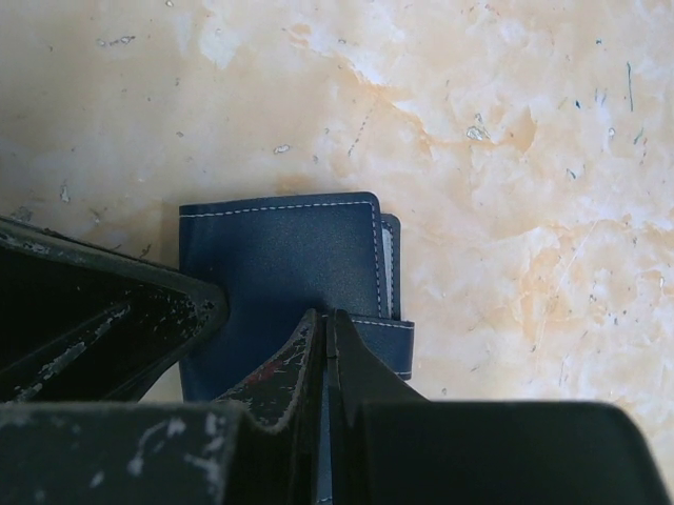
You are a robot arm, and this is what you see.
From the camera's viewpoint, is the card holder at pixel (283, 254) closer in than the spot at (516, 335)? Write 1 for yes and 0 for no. 1
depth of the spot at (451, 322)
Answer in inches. about 7.5in
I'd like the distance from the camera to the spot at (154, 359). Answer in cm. about 12.4cm
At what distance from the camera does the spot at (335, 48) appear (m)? about 0.173m
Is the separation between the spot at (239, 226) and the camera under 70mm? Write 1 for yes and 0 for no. 0
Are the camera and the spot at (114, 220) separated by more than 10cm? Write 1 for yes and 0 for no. 1
